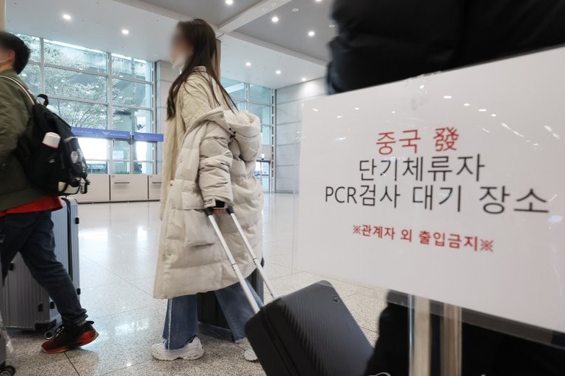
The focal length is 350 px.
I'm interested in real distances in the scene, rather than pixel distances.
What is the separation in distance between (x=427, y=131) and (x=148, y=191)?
13.5 m

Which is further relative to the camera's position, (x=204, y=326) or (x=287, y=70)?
(x=287, y=70)

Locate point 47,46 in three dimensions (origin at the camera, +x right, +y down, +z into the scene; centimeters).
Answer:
(-838, -505, 1187)

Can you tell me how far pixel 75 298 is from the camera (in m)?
1.72

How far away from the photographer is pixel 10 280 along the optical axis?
1792mm

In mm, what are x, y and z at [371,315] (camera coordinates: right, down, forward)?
(530, 774, 2197)

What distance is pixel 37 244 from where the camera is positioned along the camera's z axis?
1.60m

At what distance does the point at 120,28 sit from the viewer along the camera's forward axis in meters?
11.1

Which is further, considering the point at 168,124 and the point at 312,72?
the point at 312,72

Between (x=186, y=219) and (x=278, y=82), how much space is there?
59.6 ft

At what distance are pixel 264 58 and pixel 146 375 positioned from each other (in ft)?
48.1

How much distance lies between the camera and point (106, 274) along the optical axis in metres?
2.95

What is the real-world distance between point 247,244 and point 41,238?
3.45ft

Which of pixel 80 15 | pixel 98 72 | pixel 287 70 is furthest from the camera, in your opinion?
pixel 287 70

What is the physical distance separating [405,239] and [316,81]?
62.0 ft

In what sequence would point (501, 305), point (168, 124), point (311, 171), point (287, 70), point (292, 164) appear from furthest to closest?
point (287, 70) → point (168, 124) → point (292, 164) → point (311, 171) → point (501, 305)

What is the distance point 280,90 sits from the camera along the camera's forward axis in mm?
20025

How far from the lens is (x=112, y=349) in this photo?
67.3 inches

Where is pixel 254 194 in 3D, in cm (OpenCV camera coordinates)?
(-15, 4, 183)

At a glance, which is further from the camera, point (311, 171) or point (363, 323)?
point (363, 323)

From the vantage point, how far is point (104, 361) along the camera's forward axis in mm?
1599

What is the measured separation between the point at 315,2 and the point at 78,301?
35.1 ft

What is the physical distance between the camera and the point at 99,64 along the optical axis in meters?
13.4
